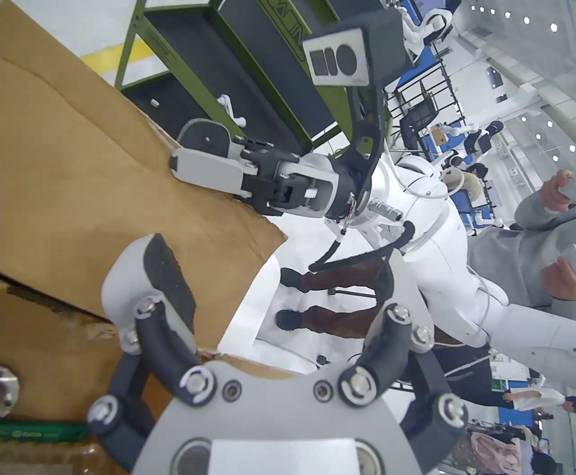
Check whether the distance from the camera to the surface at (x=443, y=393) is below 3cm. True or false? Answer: false
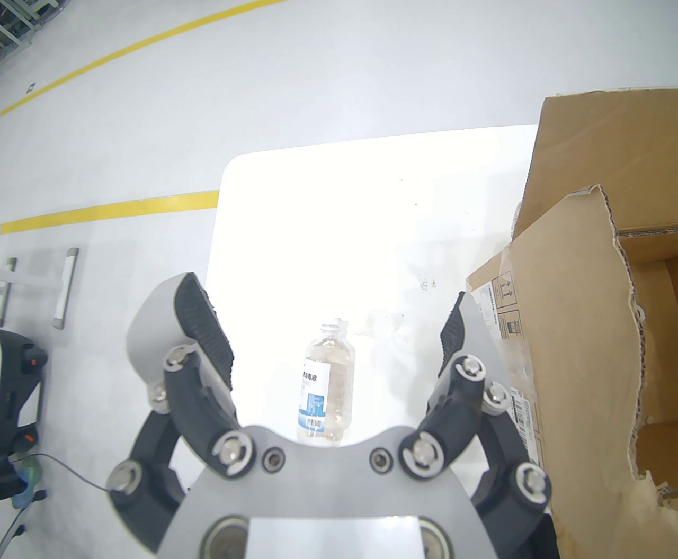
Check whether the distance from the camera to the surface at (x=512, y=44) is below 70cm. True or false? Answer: false
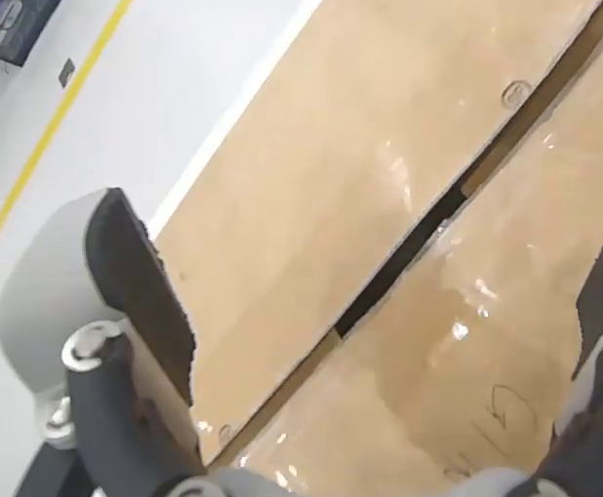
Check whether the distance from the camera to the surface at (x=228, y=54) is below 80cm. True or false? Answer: false
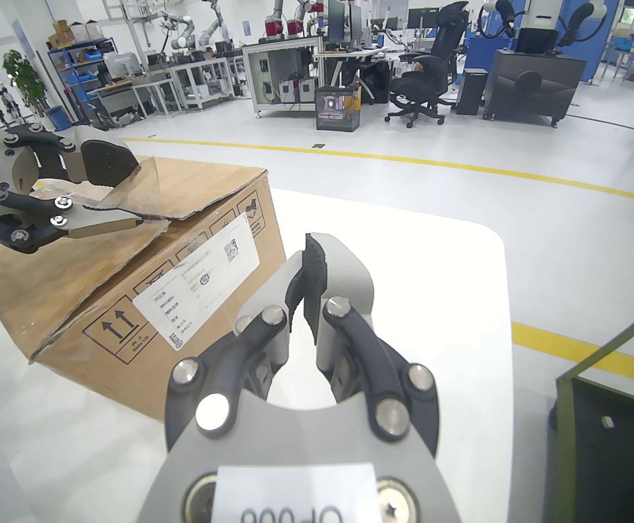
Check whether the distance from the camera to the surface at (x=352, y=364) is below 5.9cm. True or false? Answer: false
